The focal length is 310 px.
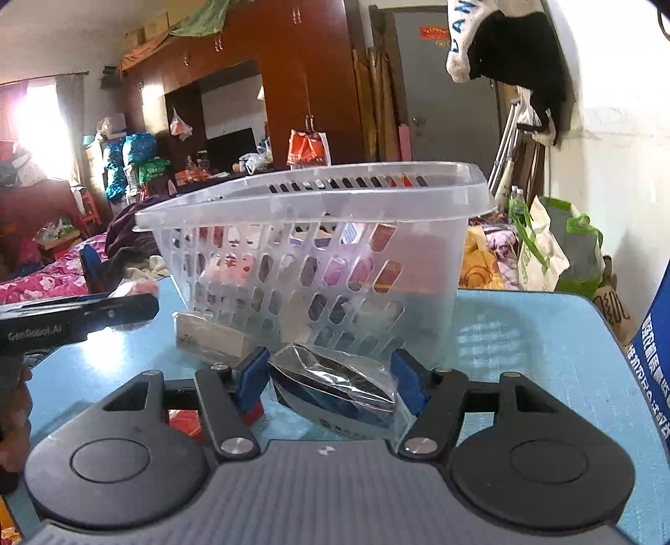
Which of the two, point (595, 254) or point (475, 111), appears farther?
point (475, 111)

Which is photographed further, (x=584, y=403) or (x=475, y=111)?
(x=475, y=111)

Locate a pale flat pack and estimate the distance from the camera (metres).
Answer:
[210, 336], 0.240 metres

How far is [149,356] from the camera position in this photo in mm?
261

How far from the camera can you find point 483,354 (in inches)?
8.32

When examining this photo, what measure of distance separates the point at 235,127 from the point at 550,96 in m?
2.929

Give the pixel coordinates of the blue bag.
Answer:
(653, 361)

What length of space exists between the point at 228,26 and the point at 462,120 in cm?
218.4

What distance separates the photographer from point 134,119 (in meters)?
2.684

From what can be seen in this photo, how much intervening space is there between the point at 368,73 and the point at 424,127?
65.7 cm

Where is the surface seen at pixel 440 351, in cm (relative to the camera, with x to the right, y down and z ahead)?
(7.8, 5.1, 21.0)

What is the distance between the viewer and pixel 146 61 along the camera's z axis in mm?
2303

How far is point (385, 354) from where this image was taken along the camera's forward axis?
20.9cm

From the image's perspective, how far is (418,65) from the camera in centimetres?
200.8

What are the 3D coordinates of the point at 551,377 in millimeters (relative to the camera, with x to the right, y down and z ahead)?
(156, 69, 173)

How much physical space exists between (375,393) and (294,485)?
0.066 m

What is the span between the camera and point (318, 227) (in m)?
0.171

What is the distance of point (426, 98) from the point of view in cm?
212.5

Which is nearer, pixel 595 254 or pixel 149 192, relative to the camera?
pixel 595 254
